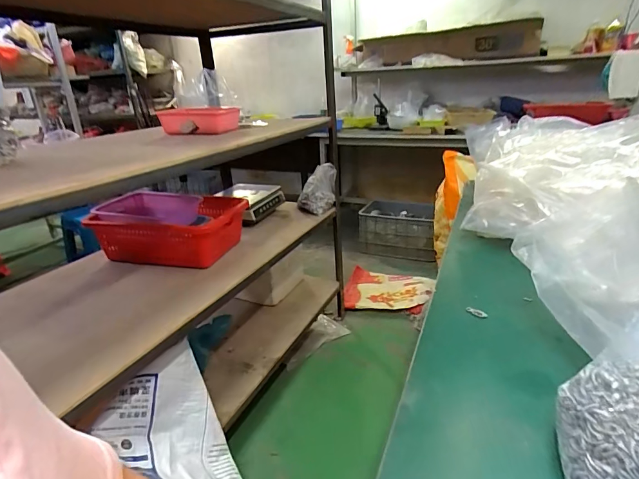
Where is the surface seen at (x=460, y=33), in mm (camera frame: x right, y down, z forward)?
(887, -1301, 2379)

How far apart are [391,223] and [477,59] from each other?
48.95 inches

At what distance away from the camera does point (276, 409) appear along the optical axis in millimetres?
1379

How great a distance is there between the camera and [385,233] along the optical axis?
7.886 feet

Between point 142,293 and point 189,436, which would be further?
point 142,293

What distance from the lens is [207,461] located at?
963 mm

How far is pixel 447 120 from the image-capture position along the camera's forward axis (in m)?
2.452

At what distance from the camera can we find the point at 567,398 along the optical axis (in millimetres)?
388

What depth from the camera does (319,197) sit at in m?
1.634

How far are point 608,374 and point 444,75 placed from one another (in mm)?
2639

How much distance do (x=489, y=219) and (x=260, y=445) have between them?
1024mm

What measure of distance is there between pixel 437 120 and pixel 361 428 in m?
1.937

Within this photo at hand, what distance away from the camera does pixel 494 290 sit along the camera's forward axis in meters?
0.716

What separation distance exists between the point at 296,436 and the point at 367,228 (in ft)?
4.562

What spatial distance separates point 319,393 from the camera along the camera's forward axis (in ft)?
4.717

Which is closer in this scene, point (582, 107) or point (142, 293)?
point (142, 293)

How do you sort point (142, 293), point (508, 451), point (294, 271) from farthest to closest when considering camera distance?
point (294, 271), point (142, 293), point (508, 451)

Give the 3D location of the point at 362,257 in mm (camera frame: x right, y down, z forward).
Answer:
(279, 115, 2459)

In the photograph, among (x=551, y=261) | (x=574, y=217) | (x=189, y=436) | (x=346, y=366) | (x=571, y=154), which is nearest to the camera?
(x=551, y=261)

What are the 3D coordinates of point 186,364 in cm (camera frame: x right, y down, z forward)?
(-35.4, 33.3, 100.5)

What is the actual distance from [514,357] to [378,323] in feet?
4.353

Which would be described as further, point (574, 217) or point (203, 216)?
point (203, 216)

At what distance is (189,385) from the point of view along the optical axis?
988 millimetres
